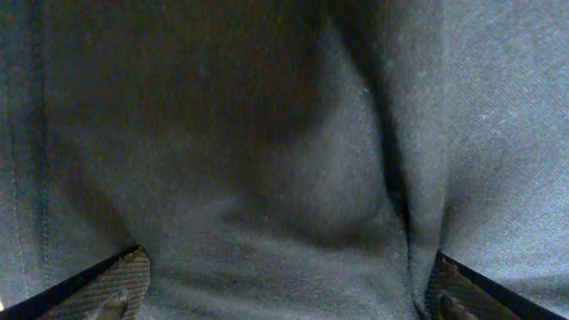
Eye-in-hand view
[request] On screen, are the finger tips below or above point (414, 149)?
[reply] below
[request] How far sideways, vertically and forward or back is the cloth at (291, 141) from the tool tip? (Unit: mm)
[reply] 2 right; 42 up; 3 forward
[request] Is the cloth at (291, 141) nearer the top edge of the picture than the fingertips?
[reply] yes
